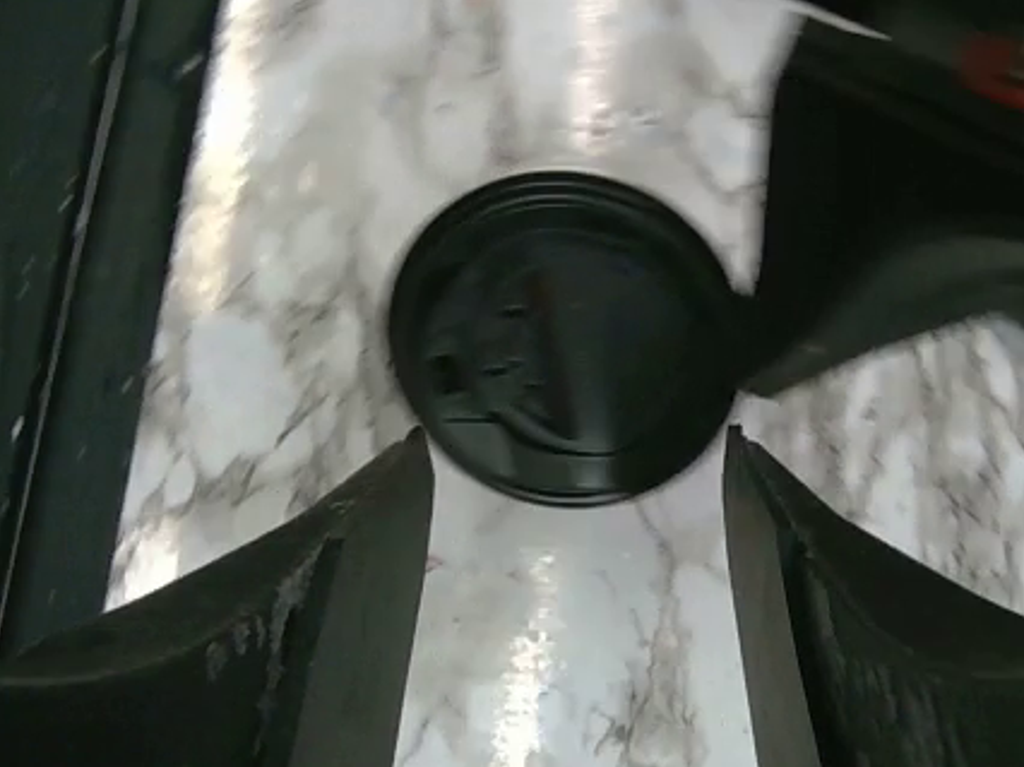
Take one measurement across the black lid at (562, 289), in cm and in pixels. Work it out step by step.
True size ≈ 8.8 cm
Edge pixels: (562, 174), (562, 503)
Apparent size = 503 − 174 = 329 px
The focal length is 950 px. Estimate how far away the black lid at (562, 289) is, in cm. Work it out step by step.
Depth = focal length × true size / apparent size = 950 × 8.8 / 329 = 25.4 cm
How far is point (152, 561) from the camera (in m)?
0.328
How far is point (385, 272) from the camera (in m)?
0.356
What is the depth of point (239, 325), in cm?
34.3
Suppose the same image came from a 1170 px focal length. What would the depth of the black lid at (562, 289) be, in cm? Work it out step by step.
Depth = focal length × true size / apparent size = 1170 × 8.8 / 329 = 31.3 cm
